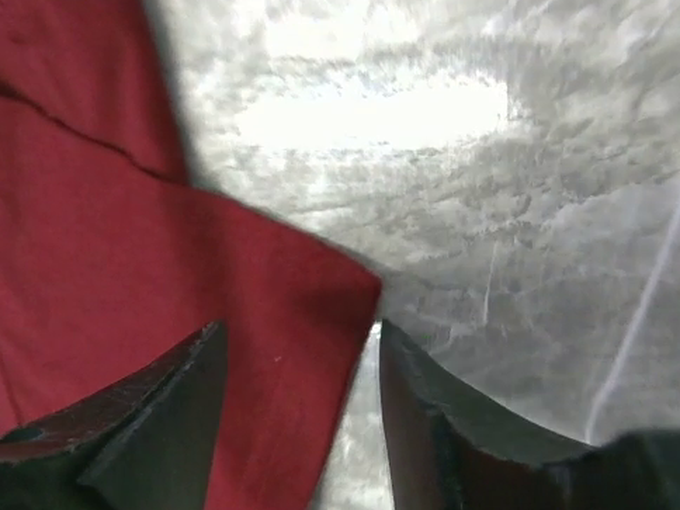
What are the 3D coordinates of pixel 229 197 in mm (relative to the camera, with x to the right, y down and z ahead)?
(-33, -17, 164)

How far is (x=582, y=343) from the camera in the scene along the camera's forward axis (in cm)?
12.9

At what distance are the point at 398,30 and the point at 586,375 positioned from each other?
0.09 metres

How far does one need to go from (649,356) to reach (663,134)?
4.8cm

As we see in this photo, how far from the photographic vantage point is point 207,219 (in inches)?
6.45

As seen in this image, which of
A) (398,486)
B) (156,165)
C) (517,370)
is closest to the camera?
(398,486)

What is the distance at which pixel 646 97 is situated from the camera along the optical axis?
11.0cm

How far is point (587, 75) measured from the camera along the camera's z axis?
0.11m

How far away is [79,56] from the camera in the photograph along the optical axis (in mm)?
158

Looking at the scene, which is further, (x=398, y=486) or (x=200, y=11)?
(x=200, y=11)

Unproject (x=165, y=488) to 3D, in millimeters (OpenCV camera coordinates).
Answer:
(-30, 40, 92)

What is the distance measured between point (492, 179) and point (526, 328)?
3.7cm

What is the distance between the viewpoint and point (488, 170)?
0.419ft

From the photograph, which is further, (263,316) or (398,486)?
(263,316)

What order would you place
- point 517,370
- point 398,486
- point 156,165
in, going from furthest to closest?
point 156,165
point 517,370
point 398,486

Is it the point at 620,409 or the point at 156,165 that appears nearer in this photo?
the point at 620,409

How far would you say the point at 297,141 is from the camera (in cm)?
14.8

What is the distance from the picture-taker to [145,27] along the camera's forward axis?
157mm

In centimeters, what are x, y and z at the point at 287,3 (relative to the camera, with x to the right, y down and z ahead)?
(-1.3, -6.3, 13.9)

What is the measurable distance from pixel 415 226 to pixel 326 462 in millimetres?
85

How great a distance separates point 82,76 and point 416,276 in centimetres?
11.4

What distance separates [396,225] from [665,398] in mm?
72

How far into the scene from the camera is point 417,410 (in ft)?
0.29
